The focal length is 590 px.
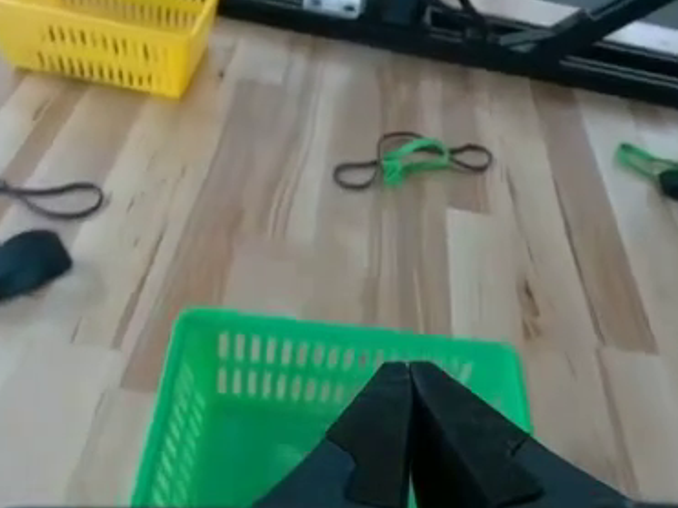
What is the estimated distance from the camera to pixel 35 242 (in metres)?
0.311

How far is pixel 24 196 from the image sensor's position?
14.20 inches

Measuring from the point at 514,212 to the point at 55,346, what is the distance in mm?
304

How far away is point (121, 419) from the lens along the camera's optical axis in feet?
0.905

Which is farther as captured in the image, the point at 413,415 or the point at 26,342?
the point at 26,342

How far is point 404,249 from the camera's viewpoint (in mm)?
381

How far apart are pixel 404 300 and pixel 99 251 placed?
17.8 centimetres

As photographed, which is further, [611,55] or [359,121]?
[611,55]

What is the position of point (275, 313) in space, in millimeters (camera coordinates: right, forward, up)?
(-35, 331, -33)

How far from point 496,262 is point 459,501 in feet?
1.080

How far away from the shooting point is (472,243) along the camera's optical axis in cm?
39.3

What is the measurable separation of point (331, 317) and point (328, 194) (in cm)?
10.3

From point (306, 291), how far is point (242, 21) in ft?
1.024

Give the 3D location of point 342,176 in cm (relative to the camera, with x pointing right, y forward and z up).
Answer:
(0.3, 41.9, 5.4)

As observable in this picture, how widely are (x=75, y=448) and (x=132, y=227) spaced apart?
5.49 inches

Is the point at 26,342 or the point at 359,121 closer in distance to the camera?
the point at 26,342

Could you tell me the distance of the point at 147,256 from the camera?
34.4 cm

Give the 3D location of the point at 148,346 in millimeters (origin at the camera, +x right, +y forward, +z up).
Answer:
(-97, 304, -48)

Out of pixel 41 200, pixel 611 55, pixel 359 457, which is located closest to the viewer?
pixel 359 457

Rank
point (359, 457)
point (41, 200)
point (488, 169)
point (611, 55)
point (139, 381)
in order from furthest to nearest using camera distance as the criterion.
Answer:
point (611, 55), point (488, 169), point (41, 200), point (139, 381), point (359, 457)

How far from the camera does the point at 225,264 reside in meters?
0.350

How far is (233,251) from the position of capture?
35.7 centimetres

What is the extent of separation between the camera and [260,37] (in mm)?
530
